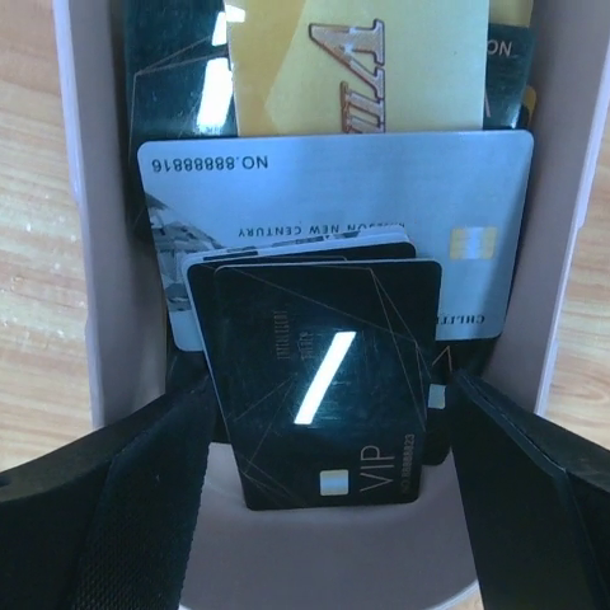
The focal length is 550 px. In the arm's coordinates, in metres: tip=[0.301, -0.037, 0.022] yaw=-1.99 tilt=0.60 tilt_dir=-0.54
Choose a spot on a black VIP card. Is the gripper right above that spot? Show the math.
Black VIP card: at (292, 331)
Going straight down, the gripper lands at: (329, 378)
Error right in the image ≈ -0.010 m
Error up in the image ≈ 0.017 m
Image right, in the arm's axes = (cos(yaw), sin(yaw)) = (cos(-1.99), sin(-1.99)) = (-0.407, -0.913)
Image up, in the arm's axes = (-sin(yaw), cos(yaw)) = (0.913, -0.407)
Move = error right × image right + error up × image up = -0.010 × (-0.407, -0.913) + 0.017 × (0.913, -0.407) = (0.020, 0.002) m
Target = tip + move = (0.301, -0.037) + (0.020, 0.002) = (0.321, -0.035) m
Length of the move = √(0.020² + 0.002²) = 0.02010 m
Lined up (within 0.02 m)? 0.02010 ≥ 0.02, so no
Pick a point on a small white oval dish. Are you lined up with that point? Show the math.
Small white oval dish: at (90, 254)
Going straight down, the gripper lands at: (329, 378)
Error right in the image ≈ -0.050 m
Error up in the image ≈ 0.039 m
Image right, in the arm's axes = (cos(yaw), sin(yaw)) = (cos(-1.99), sin(-1.99)) = (-0.407, -0.913)
Image up, in the arm's axes = (-sin(yaw), cos(yaw)) = (0.913, -0.407)
Move = error right × image right + error up × image up = -0.050 × (-0.407, -0.913) + 0.039 × (0.913, -0.407) = (0.056, 0.030) m
Target = tip + move = (0.301, -0.037) + (0.056, 0.030) = (0.357, -0.007) m
Length of the move = √(0.056² + 0.030²) = 0.064 m
Lined up (within 0.02 m)? 0.064 ≥ 0.02, so no
